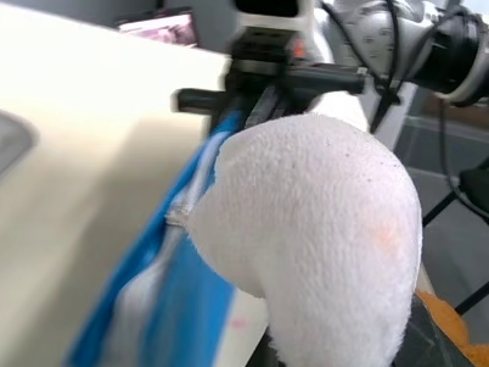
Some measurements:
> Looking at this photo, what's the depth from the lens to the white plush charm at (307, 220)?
approx. 6.4 cm
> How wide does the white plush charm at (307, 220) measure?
approx. 2.8 cm
